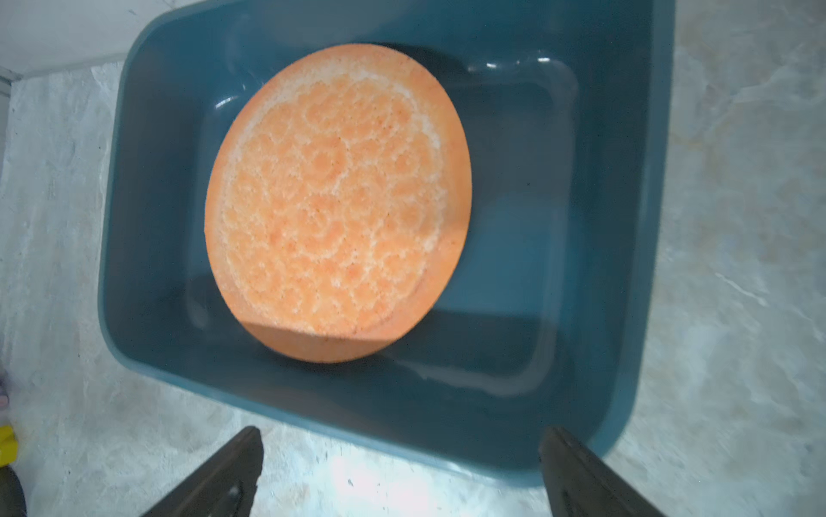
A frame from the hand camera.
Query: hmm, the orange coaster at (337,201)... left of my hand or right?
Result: left
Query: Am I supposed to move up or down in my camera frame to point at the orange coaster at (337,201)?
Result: up
